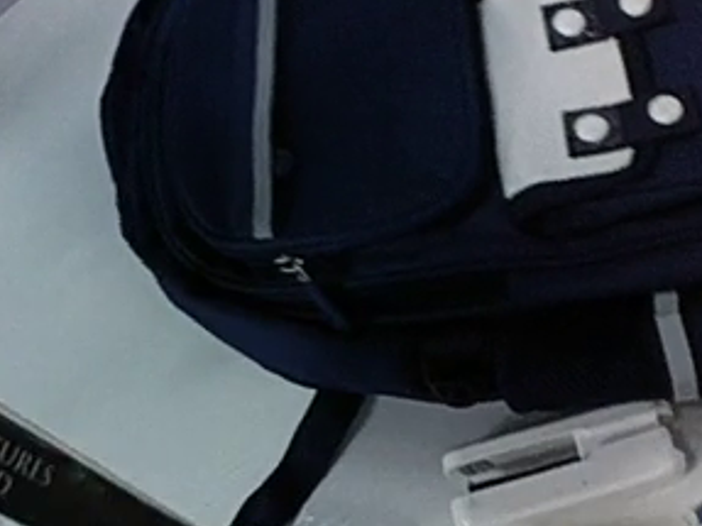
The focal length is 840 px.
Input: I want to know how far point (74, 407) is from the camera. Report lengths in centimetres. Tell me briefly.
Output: Point (74, 407) has a depth from the camera of 50.2 cm.
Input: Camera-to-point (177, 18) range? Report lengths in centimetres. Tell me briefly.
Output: The distance between the lens and point (177, 18) is 46.9 cm.
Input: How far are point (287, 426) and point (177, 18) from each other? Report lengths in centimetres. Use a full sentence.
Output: Measured in 3D, the distance from point (287, 426) to point (177, 18) is 24.1 cm.
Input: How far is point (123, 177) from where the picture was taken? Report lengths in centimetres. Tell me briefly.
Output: The depth of point (123, 177) is 45.7 cm.
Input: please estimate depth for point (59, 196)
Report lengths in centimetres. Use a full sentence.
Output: The distance from the camera to point (59, 196) comes out to 59.9 cm.
